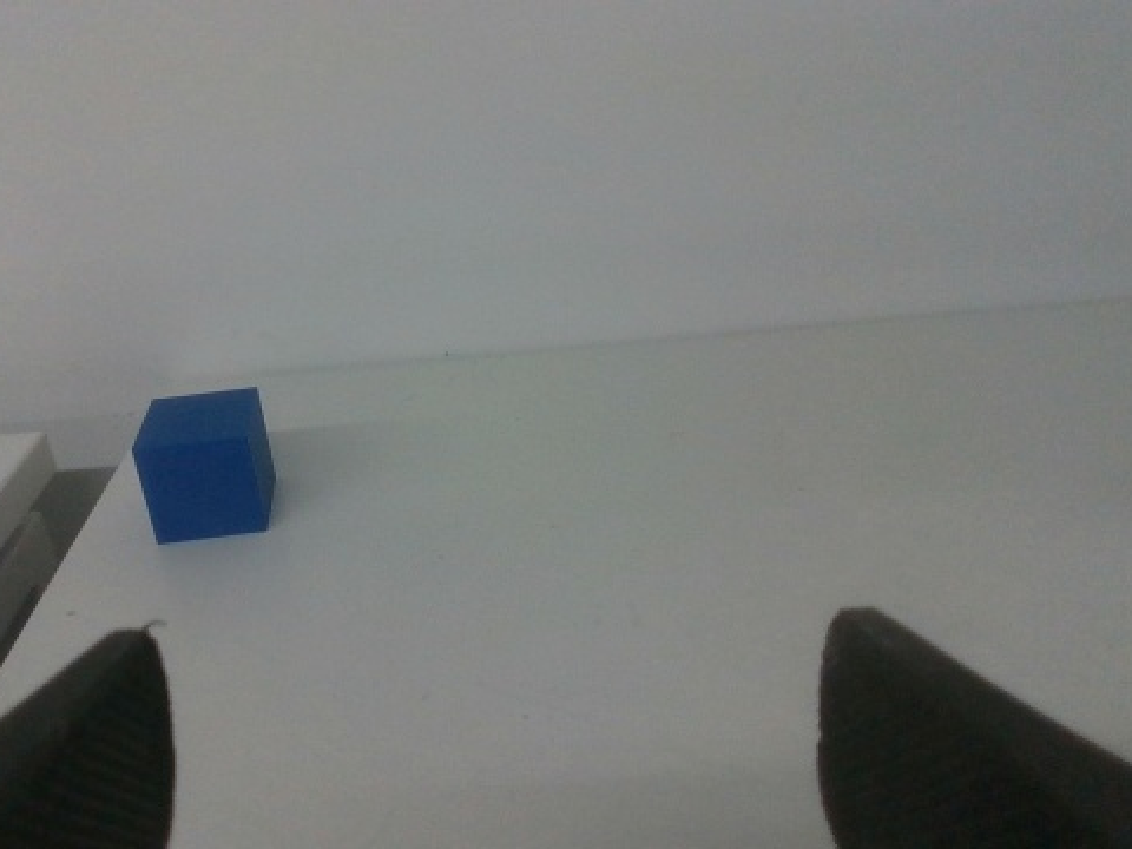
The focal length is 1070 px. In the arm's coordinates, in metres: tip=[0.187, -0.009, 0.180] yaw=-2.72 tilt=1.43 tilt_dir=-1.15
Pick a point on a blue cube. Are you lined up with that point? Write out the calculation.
Blue cube: at (206, 470)
Going straight down, the gripper lands: below the picture
Offset right in the picture ≈ -0.122 m
Offset up in the picture ≈ 0.312 m
Picture right, in the arm's axes = (cos(yaw), sin(yaw)) = (cos(-2.72), sin(-2.72)) = (-0.912, -0.409)
Picture up, in the arm's axes = (-sin(yaw), cos(yaw)) = (0.409, -0.912)
Move = offset right × picture right + offset up × picture up = -0.122 × (-0.912, -0.409) + 0.312 × (0.409, -0.912) = (0.239, -0.235) m
New position = tip + move = (0.187, -0.009) + (0.239, -0.235) = (0.426, -0.244) m
Distance to move = √(0.239² + (-0.235)²) = 0.335 m
Lined up (within 0.02 m)? 0.335 ≥ 0.02, so no
